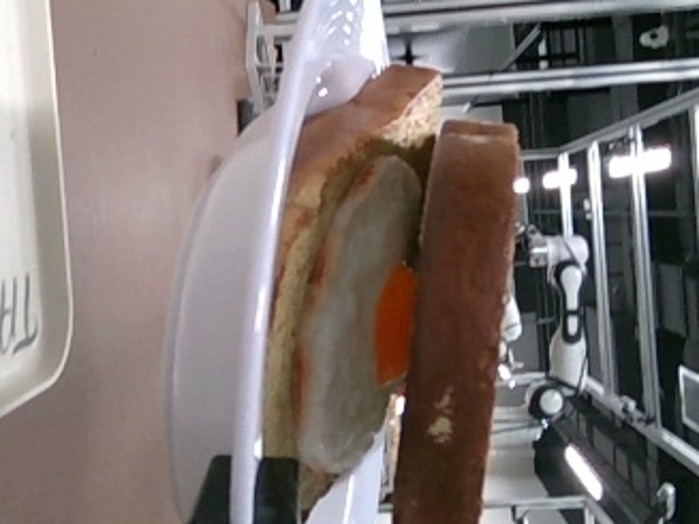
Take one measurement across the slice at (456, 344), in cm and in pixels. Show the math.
Actual size: about 1.6 cm
Edge pixels: (413, 340), (496, 349)
Apparent size = sqrt((496 - 413)^2 + (349 - 340)^2) = 83 px
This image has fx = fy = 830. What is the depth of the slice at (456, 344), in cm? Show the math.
Depth = focal length * actual size / apparent size = 830 * 1.6 / 83 = 16.0 cm
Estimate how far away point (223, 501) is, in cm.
14.0
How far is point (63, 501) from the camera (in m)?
0.387
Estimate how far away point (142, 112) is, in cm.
57.7
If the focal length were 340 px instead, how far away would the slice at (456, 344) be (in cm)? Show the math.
Depth = focal length * actual size / apparent size = 340 * 1.6 / 83 = 6.6 cm
